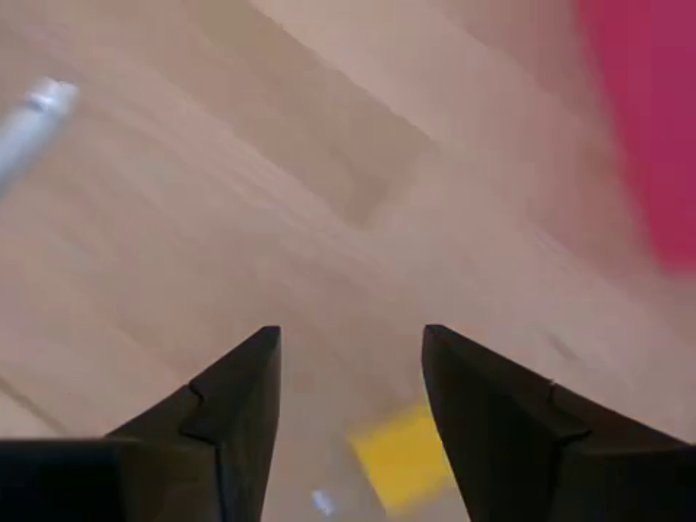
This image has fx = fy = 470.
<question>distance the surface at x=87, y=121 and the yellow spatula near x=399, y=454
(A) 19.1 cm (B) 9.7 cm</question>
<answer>(A)</answer>
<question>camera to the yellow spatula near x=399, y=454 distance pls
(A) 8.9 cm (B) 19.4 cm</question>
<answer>(B)</answer>
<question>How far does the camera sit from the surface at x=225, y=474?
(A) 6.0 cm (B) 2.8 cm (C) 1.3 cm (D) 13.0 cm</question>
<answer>(A)</answer>
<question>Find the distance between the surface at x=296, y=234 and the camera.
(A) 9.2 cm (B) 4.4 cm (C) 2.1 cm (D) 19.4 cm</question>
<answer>(D)</answer>
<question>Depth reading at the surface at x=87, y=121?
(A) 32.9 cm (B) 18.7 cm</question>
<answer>(B)</answer>
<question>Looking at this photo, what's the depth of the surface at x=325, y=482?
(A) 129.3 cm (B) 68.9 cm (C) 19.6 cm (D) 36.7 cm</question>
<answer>(C)</answer>
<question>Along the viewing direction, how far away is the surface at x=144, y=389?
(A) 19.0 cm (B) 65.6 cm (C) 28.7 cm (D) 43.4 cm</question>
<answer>(A)</answer>
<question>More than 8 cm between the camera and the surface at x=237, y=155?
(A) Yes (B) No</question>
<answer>(A)</answer>
